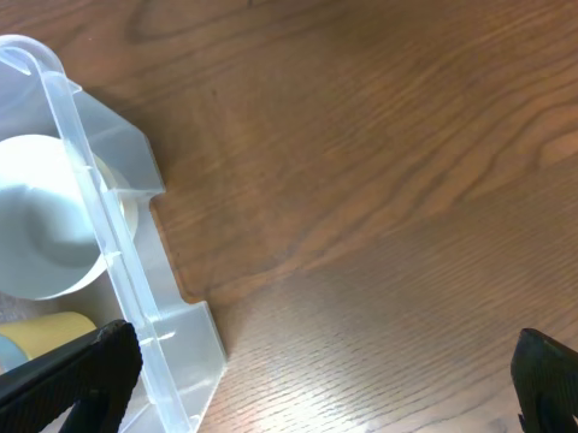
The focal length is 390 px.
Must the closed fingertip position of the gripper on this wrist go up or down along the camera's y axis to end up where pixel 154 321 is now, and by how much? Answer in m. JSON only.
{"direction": "down", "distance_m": 0.027}

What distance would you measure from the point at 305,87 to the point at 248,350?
236mm

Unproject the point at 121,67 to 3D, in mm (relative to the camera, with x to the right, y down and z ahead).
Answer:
(-151, -134, 363)

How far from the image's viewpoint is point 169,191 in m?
0.356

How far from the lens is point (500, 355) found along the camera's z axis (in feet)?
1.036

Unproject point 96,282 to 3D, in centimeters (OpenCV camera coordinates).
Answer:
(-16.9, 5.8, 35.9)

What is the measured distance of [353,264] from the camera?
333 mm

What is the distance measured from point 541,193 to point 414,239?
0.113 metres

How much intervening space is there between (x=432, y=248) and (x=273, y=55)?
8.54 inches

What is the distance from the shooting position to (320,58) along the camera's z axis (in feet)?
1.109

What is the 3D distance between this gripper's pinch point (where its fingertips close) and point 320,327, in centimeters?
25.1

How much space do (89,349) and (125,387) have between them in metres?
0.017

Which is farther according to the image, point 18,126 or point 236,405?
point 236,405

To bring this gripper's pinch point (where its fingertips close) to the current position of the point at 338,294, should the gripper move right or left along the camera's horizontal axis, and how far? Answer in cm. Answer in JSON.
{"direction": "right", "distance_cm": 3.6}

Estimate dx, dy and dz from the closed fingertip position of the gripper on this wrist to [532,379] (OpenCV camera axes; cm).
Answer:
(4.4, 0.0, -1.6)

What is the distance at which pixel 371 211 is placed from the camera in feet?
1.087

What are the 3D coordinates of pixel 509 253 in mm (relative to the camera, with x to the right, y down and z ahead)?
(187, 31, 315)

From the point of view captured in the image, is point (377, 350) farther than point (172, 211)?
No

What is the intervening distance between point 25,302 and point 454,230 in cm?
38.5

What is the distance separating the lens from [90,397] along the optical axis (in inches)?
3.41

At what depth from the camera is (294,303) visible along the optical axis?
340mm

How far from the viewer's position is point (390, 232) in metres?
0.329

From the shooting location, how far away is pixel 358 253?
333 millimetres

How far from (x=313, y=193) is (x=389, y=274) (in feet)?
0.314
